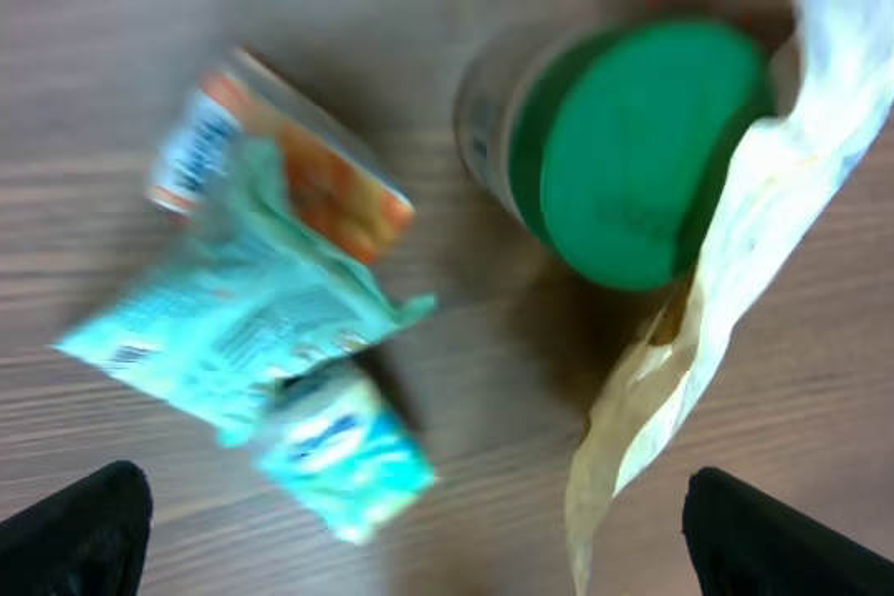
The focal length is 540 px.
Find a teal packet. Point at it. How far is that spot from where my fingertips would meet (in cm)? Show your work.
Where the fingertips would meet: at (427, 492), depth ≈ 9.5 cm
Teal packet: at (340, 454), depth ≈ 22.2 cm
Ahead = object depth - fingertip depth = 22.2 - 9.5 = 12.7 cm
Right of the fingertips ≈ -3.7 cm
Down from the fingertips ≈ 3.1 cm
Total distance = √(ahead² + right² + down²) = √(12.7² + (-3.7)² + 3.1²) = 13.6 cm
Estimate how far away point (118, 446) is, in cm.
23.3
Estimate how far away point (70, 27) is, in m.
0.17
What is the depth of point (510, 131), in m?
0.14
